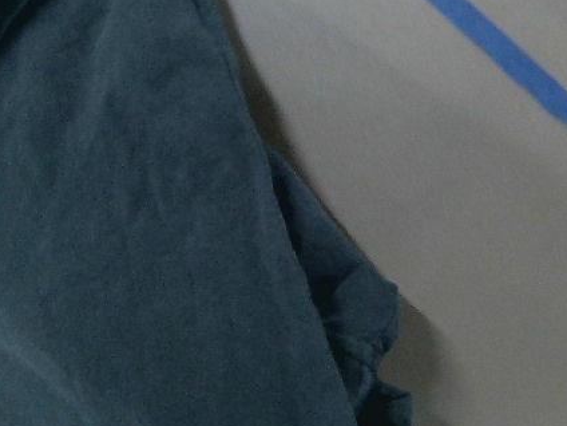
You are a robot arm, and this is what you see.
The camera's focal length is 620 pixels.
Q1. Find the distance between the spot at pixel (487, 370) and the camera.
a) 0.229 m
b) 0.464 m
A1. a

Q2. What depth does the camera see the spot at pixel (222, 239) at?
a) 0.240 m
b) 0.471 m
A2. a

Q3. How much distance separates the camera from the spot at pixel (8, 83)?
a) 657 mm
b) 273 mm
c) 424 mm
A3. b

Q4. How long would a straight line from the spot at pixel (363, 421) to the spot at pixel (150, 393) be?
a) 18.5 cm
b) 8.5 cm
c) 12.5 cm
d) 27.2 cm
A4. b

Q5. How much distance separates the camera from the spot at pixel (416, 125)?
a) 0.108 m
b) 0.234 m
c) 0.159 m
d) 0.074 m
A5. b

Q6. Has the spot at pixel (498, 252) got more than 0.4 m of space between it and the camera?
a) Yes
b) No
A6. b

